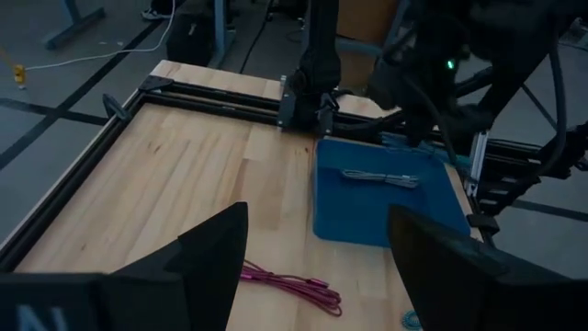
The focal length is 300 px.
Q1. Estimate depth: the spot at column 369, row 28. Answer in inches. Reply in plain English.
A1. From the viewpoint of this photo, the spot at column 369, row 28 is 86.6 inches away.

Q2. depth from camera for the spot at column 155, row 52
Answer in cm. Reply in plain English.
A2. In this image, the depth of the spot at column 155, row 52 is roughly 257.1 centimeters.

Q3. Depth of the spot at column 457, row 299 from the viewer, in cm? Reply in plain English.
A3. The spot at column 457, row 299 appears at a camera distance of 7.0 centimeters.

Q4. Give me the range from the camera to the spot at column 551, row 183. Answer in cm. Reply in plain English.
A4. The z-distance from the camera to the spot at column 551, row 183 is 210.3 centimeters.

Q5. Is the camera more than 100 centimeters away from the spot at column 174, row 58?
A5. Yes

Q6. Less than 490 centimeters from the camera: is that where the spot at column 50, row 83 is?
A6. Yes

